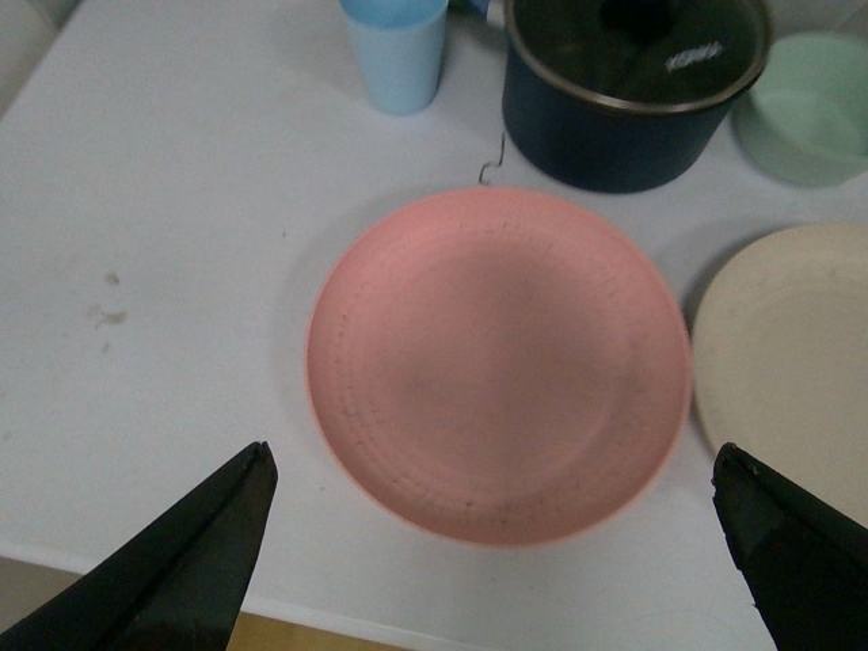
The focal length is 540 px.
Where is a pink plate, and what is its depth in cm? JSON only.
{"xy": [498, 349], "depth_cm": 37.1}
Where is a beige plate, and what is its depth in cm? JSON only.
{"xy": [781, 322], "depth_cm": 37.5}
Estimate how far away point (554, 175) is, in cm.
41.3
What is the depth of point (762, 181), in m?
0.442
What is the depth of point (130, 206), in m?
0.445
